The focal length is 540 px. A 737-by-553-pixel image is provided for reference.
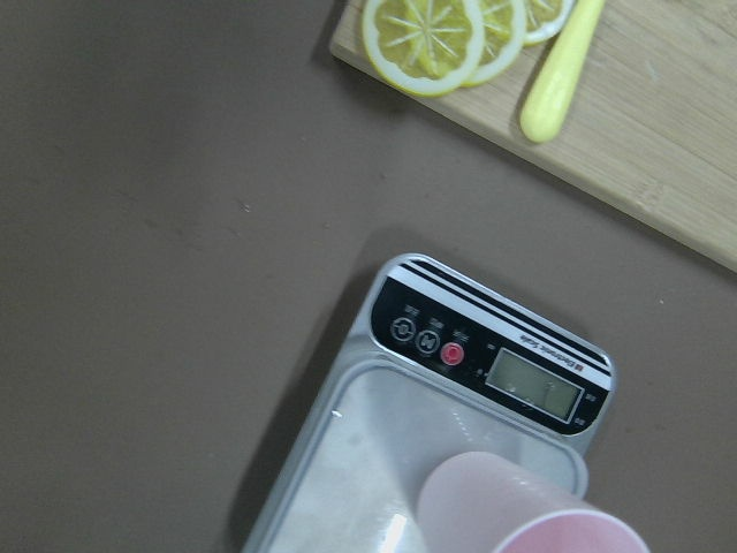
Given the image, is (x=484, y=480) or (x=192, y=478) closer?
(x=484, y=480)

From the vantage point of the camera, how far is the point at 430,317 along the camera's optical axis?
0.891ft

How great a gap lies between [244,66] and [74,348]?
0.16 metres

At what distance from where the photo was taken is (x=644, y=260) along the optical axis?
0.32 m

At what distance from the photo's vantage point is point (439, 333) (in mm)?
273

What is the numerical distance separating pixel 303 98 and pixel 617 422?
26.0cm

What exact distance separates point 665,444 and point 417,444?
175mm

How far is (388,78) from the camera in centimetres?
25.7

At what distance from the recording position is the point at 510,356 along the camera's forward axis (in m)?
0.28

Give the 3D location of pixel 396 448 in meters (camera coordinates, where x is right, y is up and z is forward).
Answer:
(0.013, -0.081, 0.257)

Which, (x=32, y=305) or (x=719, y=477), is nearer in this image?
(x=32, y=305)

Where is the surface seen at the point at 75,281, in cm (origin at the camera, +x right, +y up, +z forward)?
(-14.3, -0.1, 26.1)

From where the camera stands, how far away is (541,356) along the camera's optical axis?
0.29 meters

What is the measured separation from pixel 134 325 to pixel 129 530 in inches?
4.23

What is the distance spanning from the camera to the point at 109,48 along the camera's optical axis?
25.4cm

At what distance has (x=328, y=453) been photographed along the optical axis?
252mm

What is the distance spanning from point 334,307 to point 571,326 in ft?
0.46

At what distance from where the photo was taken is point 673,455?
1.086 feet

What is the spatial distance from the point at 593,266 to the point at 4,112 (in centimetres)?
31.4

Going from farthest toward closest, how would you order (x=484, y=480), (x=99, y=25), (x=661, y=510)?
(x=661, y=510) > (x=99, y=25) > (x=484, y=480)

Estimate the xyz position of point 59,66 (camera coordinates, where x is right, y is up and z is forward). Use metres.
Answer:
(-0.146, 0.100, 0.251)

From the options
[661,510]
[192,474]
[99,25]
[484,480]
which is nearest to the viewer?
[484,480]

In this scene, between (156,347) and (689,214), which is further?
(689,214)
